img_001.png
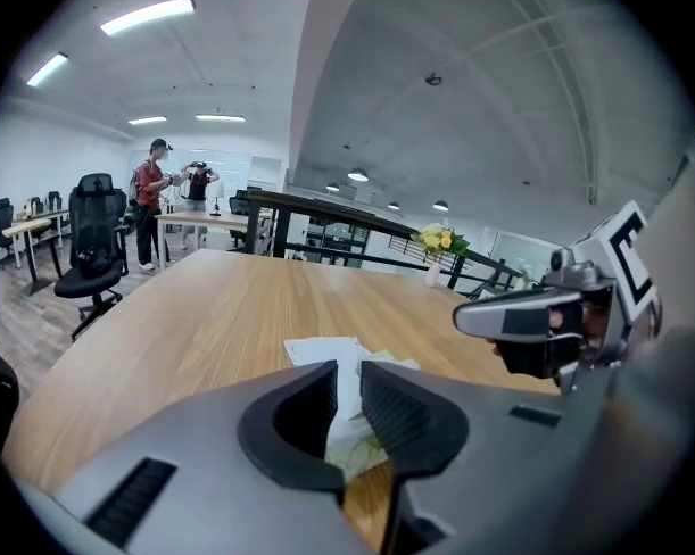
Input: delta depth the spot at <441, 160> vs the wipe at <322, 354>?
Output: 3.49 m.
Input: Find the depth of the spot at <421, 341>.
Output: 0.33 m.
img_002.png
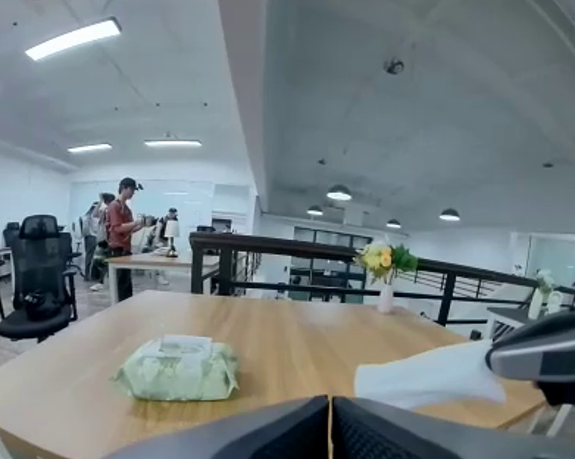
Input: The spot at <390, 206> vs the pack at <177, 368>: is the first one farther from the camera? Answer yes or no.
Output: Yes.
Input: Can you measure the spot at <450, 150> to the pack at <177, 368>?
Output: 5.16 m.
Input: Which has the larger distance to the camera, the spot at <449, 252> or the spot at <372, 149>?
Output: The spot at <449, 252>.
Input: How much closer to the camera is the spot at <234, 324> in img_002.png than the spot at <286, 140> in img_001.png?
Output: 3.14 m.
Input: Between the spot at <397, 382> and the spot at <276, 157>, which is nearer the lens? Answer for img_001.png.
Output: The spot at <397, 382>.
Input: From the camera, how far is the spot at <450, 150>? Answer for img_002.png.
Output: 3.76 m.
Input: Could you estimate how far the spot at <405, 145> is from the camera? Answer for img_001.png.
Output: 3.45 m.
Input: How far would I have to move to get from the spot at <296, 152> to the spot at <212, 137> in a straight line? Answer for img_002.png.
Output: 1.87 m.
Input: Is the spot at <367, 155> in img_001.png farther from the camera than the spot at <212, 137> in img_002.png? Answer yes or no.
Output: No.
